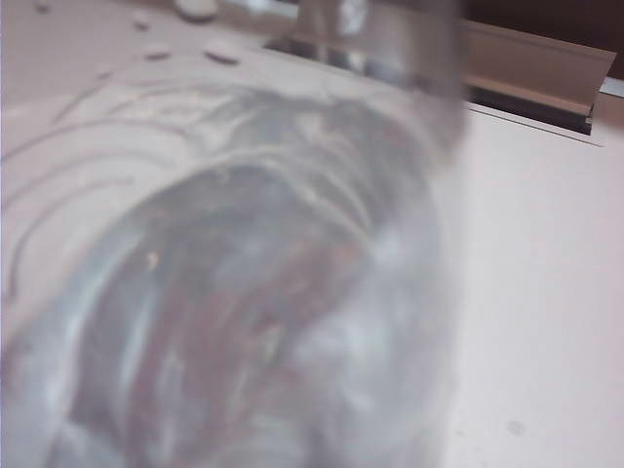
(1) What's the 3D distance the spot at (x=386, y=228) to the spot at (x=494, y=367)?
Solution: 111 millimeters
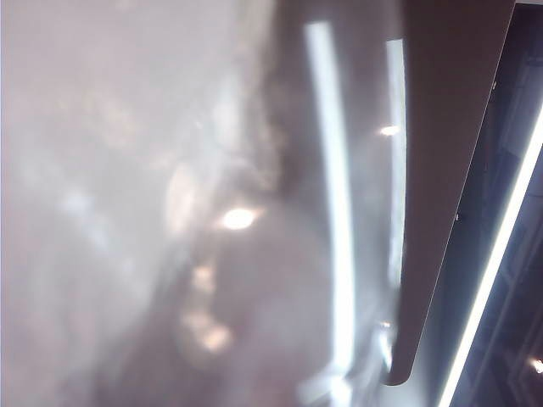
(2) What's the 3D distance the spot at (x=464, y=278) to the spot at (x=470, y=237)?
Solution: 323 millimeters
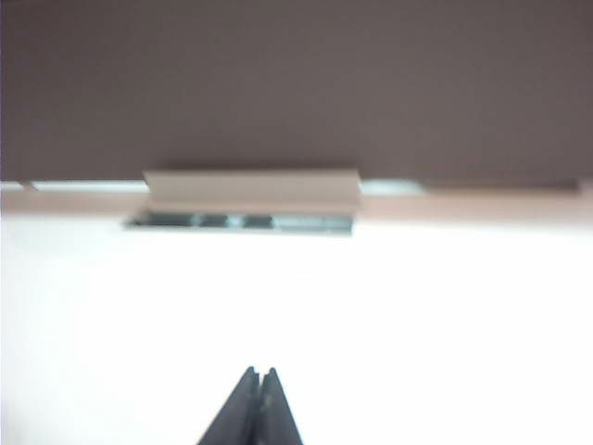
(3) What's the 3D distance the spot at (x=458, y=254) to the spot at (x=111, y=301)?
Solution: 447 millimeters
